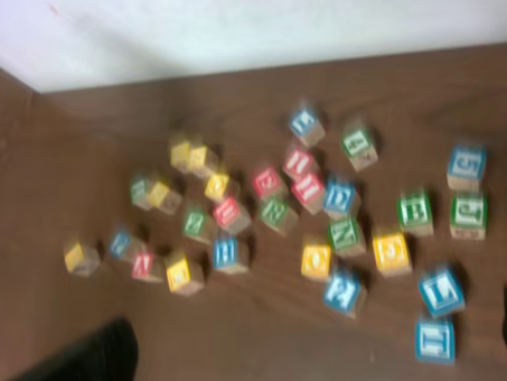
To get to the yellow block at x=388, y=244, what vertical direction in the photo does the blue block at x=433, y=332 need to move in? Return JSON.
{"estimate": "up"}

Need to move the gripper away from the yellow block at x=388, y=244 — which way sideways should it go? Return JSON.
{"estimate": "left"}

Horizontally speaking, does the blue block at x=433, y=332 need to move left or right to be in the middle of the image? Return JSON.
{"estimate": "left"}

